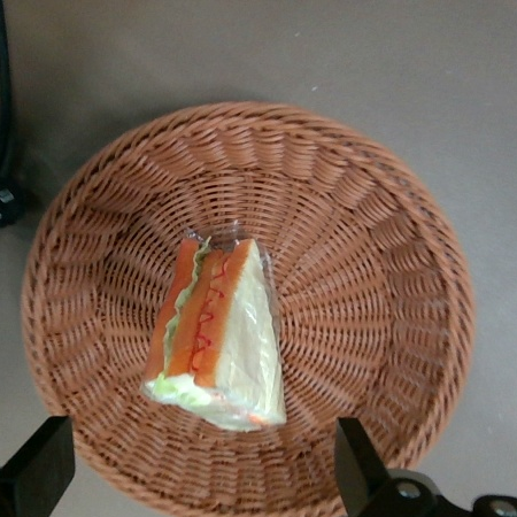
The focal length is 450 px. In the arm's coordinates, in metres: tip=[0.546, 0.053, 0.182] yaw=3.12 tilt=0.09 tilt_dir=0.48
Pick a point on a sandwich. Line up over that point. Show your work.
Sandwich: pixel (217, 334)
Where the gripper would land: (224, 367)
Error right in the picture ≈ -0.004 m
Error up in the picture ≈ 0.012 m
Picture right, in the arm's axes = (cos(yaw), sin(yaw)) = (cos(3.12), sin(3.12)) = (-1.000, 0.022)
Picture up, in the arm's axes = (-sin(yaw), cos(yaw)) = (-0.022, -1.000)
Move = error right * picture right + error up * picture up = -0.004 * (-1.000, 0.022) + 0.012 * (-0.022, -1.000) = (0.004, -0.012) m
Target = tip + move = (0.546, 0.053) + (0.004, -0.012) = (0.550, 0.041) m
Distance to move = sqrt(0.004^2 + (-0.012)^2) = 0.013 m
Lined up before moving (within 0.02 m)? 0.013 < 0.02, so yes
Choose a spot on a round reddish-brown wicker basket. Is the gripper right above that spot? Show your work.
Round reddish-brown wicker basket: pixel (377, 230)
Where the gripper would land: (224, 367)
Error right in the picture ≈ 0.094 m
Error up in the picture ≈ 0.055 m
Picture right, in the arm's axes = (cos(yaw), sin(yaw)) = (cos(3.12), sin(3.12)) = (-1.000, 0.022)
Picture up, in the arm's axes = (-sin(yaw), cos(yaw)) = (-0.022, -1.000)
Move = error right * picture right + error up * picture up = 0.094 * (-1.000, 0.022) + 0.055 * (-0.022, -1.000) = (-0.095, -0.053) m
Target = tip + move = (0.546, 0.053) + (-0.095, -0.053) = (0.451, 0.000) m
Distance to move = sqrt((-0.095)^2 + (-0.053)^2) = 0.109 m
Lined up (within 0.02 m)? 0.109 >= 0.02, so no
